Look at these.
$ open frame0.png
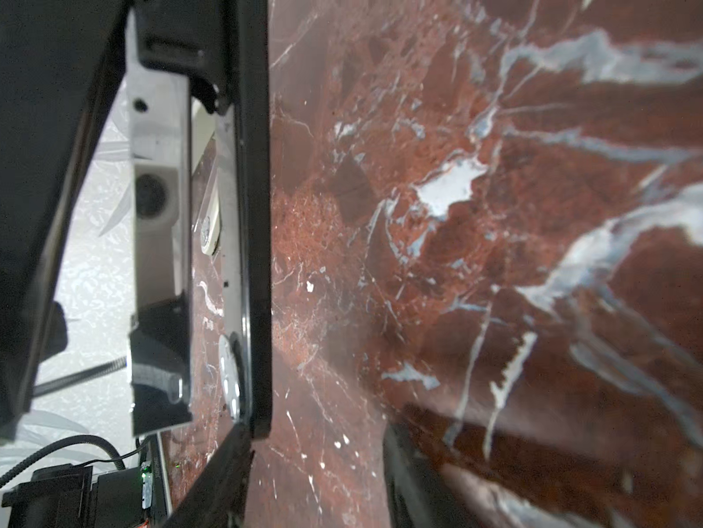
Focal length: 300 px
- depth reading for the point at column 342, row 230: 5 in
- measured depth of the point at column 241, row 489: 3 in
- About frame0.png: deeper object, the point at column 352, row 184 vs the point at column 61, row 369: the point at column 61, row 369
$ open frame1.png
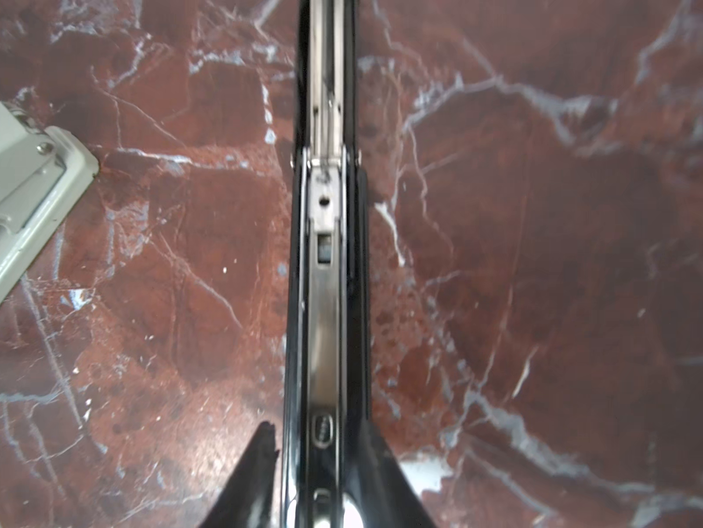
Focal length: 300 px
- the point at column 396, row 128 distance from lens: 5 in
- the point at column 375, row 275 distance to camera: 5 in
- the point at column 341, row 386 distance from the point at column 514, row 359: 3 in
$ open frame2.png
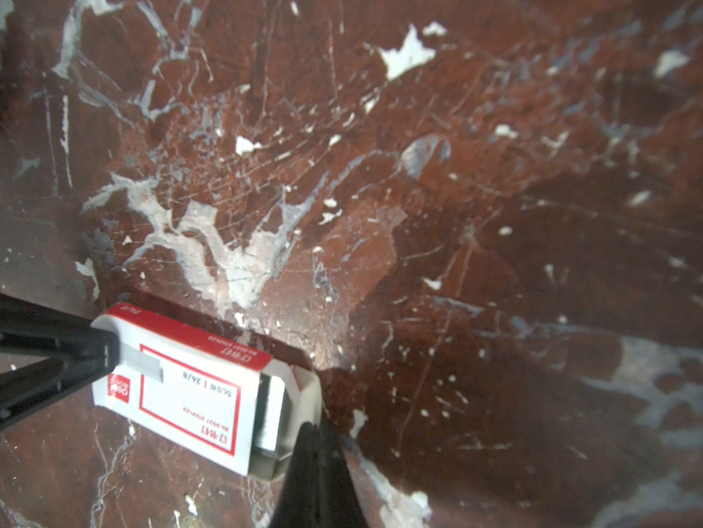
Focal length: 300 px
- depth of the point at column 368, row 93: 3 in
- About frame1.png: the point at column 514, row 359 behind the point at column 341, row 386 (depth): 1 in
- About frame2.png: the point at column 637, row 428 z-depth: 3 in
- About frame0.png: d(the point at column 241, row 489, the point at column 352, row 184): 4 in
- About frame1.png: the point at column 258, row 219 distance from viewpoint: 5 in
